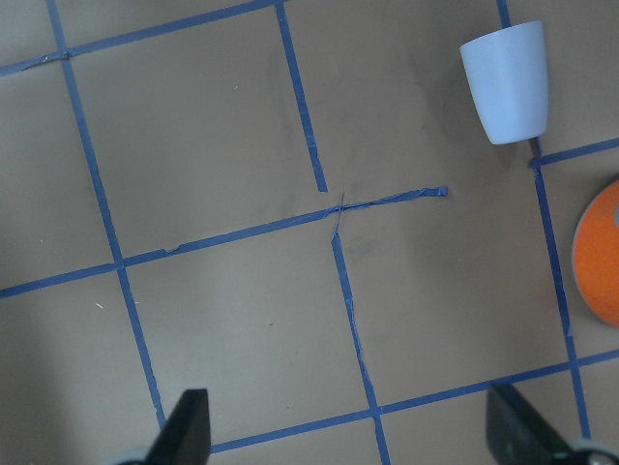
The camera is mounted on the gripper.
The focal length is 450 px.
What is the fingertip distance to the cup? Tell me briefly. Close to 38.1 centimetres.
